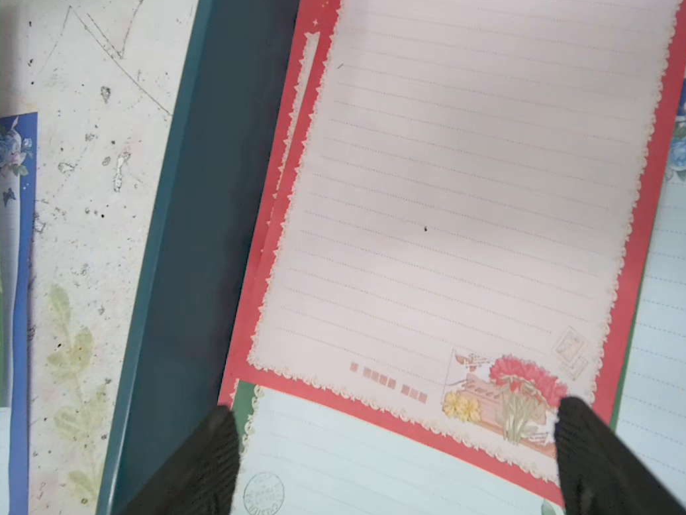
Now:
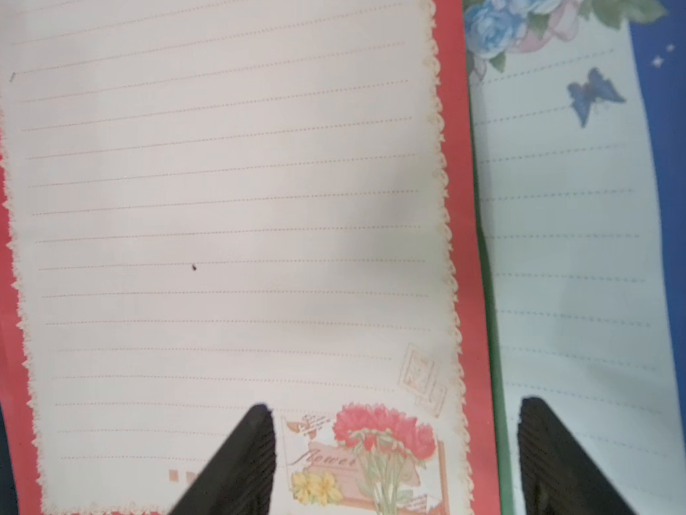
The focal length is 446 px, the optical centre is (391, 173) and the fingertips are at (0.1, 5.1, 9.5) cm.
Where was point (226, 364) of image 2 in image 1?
[425, 301]
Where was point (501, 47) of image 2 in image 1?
out of view
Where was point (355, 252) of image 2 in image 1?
[550, 256]
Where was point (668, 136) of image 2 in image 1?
out of view
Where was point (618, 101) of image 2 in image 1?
out of view
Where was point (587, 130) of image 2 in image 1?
out of view
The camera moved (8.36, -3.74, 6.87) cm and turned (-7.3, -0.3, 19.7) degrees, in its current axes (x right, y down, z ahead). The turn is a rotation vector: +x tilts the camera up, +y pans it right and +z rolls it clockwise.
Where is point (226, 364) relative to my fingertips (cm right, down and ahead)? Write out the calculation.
Same point in image 1: (425, 301)
Lens distortion: small
Without the rotation = (425, 301) rotated by (7.3, 0.3, -19.7) degrees = (457, 224)
Shift in x = 457 - 226 = 231 px
Pixels from centre = 457 - 391 = 66 px
Depth = (focal length · move right - pixels from centre · move ahead) / shift = (446 · 8.36 - 66 · 6.87) / 231 = (3728.56 - 453.42) / 231 = 3275.14 / 231 = 14.2 cm
Right of the camera ≈ -5.3 cm
Down from the camera ≈ 5.7 cm
Offset = (right, down, depth) - fingertips = (-5.3, 5.7, 14.2) - (0.1, 5.1, 9.5) = (-5.4, 0.6, 4.7) cm
If I closed now, would that point be between the fingertips? no
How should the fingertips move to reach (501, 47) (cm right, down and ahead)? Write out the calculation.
Same point in image 1: out of view, so can't triangulate
Depth by eye ≈ 10.8 cm
Right of the camera ≈ 2.7 cm
Down from the camera ≈ -2.8 cm
Offset = (right, down, depth) - fingertips = (2.7, -2.8, 10.8) - (0.1, 5.1, 9.5) = (2.6, -7.9, 1.3) cm
If I closed now, would that point be between the fingertips? no
